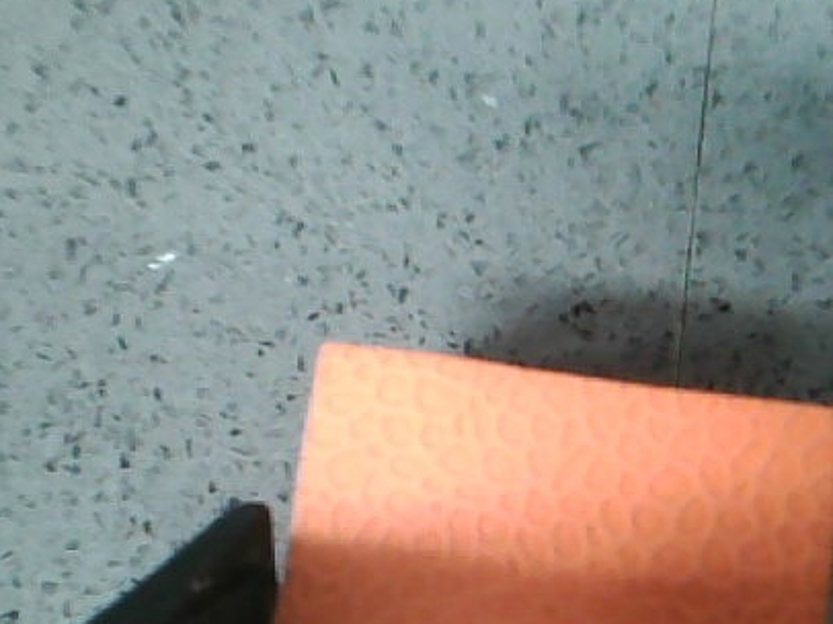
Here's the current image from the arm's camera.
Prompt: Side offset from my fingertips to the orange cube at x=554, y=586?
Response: 4 mm to the left

